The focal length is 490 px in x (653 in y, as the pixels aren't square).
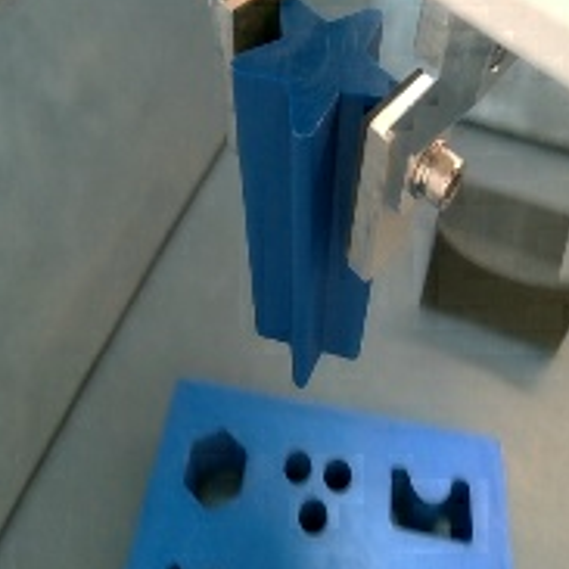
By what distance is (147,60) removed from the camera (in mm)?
501

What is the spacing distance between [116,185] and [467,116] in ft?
1.32

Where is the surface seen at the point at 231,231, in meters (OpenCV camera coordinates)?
(-0.054, -0.041, 0.501)

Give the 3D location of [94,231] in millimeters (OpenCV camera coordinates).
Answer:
(-170, -36, 435)

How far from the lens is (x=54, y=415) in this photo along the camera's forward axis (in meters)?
0.39

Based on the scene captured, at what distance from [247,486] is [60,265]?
0.22 metres

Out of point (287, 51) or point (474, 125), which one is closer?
point (287, 51)

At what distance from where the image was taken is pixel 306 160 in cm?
11.4

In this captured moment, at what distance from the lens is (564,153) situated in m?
0.56

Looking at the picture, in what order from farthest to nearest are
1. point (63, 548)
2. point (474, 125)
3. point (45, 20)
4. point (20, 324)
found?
point (474, 125), point (45, 20), point (20, 324), point (63, 548)

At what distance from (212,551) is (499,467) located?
190 millimetres

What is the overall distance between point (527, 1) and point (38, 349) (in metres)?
0.40

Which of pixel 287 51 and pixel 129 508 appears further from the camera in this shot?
pixel 129 508

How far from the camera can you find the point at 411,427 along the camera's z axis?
33.6 centimetres

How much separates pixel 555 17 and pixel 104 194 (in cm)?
43.2

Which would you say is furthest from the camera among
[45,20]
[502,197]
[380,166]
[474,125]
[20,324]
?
[474,125]

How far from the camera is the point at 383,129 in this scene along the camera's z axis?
103mm

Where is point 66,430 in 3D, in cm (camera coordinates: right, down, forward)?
(-17.7, 8.9, 39.2)

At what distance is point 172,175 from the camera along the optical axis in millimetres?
504

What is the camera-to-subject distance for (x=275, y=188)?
0.13 m

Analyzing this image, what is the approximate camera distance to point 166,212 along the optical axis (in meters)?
0.49

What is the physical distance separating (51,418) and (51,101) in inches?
8.09

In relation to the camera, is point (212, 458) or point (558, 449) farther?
point (558, 449)
